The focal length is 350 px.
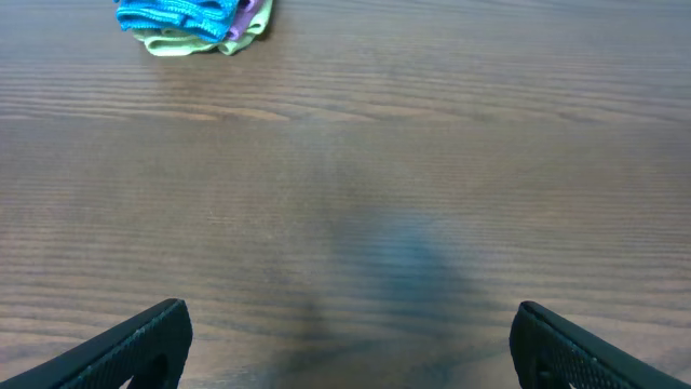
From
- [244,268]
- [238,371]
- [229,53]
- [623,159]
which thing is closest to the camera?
[238,371]

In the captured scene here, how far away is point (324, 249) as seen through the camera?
0.752 ft

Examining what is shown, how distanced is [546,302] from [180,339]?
206 millimetres

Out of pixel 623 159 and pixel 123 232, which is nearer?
pixel 123 232

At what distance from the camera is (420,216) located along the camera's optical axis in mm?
246

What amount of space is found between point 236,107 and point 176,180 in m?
0.09

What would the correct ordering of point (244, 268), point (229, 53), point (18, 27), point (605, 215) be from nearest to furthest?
point (244, 268) → point (605, 215) → point (229, 53) → point (18, 27)

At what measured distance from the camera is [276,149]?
28.1 centimetres

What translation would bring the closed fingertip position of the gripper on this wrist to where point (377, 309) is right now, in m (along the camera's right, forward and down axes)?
(0.019, 0.112, 0.034)

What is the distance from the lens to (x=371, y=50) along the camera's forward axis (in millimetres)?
369

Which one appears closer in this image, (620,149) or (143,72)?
(620,149)

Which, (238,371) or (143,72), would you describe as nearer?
(238,371)

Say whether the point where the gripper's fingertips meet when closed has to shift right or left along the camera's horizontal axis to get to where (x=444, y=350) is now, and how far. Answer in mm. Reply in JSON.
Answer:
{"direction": "right", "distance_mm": 55}

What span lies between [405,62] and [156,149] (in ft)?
0.81

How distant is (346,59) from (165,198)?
21.9 centimetres

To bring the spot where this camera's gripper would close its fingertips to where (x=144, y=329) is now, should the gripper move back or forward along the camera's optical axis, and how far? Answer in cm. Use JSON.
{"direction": "back", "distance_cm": 2.0}

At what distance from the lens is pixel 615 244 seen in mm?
235

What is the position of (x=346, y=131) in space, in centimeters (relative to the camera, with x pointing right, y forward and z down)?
(-0.1, 29.5, -5.3)

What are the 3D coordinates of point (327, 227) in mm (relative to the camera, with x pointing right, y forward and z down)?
(-13, 239, 22)

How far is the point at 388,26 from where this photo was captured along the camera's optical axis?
1.314 ft

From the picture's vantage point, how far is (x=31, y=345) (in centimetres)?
19.0

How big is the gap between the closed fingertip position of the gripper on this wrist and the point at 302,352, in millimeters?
113

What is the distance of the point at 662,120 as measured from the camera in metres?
0.31

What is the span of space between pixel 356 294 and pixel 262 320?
0.186 ft

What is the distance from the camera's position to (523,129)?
301 mm

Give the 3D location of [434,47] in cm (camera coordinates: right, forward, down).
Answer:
(9.4, 37.6, -15.9)

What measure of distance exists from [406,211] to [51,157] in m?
0.28
